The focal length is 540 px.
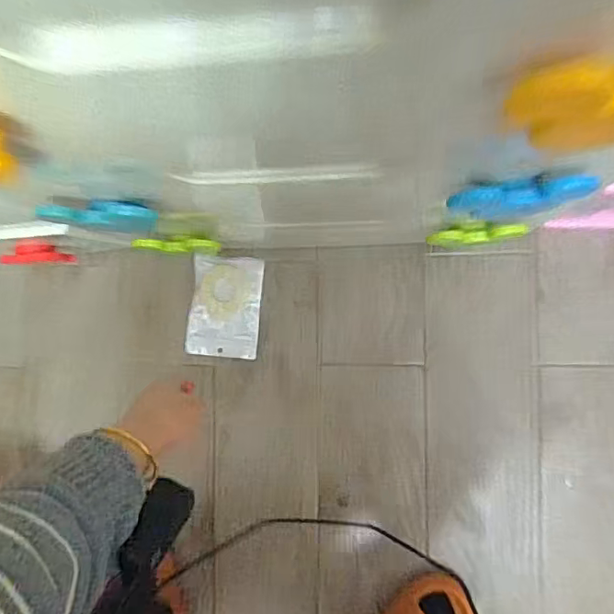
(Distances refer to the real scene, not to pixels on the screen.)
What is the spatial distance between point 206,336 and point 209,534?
0.281 metres

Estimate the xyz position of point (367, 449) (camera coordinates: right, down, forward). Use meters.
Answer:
(0.084, 0.198, 0.747)

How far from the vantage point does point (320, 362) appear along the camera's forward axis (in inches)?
29.96

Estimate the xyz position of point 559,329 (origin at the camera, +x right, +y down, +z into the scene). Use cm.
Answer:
(33.6, 3.0, 71.2)

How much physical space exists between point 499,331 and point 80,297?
0.615 meters

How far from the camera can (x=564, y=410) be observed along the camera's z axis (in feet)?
2.336

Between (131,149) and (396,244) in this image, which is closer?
(131,149)

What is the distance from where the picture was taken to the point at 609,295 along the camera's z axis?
704mm

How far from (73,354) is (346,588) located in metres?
0.525

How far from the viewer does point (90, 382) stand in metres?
0.807

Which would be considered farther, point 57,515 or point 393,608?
point 393,608

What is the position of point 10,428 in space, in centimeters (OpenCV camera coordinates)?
(-45.2, 18.6, 81.6)

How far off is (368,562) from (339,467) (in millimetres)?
130

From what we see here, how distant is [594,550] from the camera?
27.83 inches

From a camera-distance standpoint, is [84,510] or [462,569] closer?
[84,510]

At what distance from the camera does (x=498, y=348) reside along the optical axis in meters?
0.727

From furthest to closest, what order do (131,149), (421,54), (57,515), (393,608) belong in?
(393,608)
(421,54)
(131,149)
(57,515)

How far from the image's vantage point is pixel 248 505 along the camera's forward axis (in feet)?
2.498

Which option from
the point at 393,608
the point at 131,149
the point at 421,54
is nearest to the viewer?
the point at 131,149

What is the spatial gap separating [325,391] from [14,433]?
482 millimetres

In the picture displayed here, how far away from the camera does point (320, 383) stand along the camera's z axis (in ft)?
2.486

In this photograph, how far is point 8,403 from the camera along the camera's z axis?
81.8cm

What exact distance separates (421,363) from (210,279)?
0.321 m
